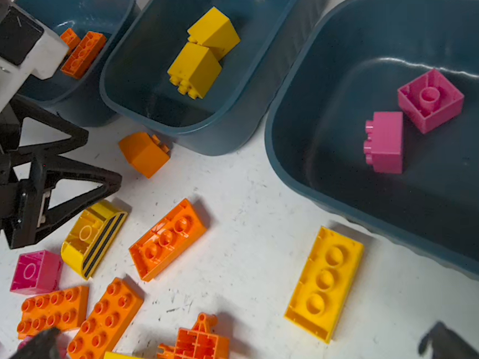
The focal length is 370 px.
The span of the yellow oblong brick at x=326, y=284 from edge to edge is 3.3 cm.
